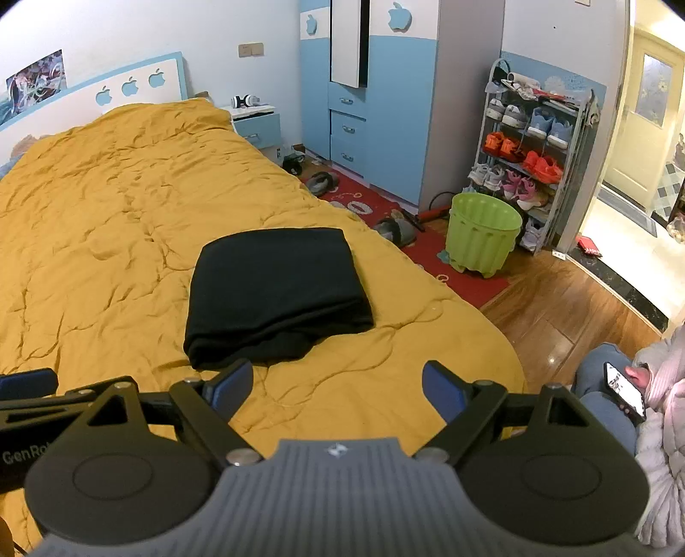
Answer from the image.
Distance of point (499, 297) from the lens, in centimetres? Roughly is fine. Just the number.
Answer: 129
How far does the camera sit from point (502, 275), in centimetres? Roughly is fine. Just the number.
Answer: 140
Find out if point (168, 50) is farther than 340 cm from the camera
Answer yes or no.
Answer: no
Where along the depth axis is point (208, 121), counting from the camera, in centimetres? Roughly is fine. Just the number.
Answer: 124
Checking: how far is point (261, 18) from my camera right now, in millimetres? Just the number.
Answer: 1552
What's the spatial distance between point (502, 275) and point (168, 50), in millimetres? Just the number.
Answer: 2342
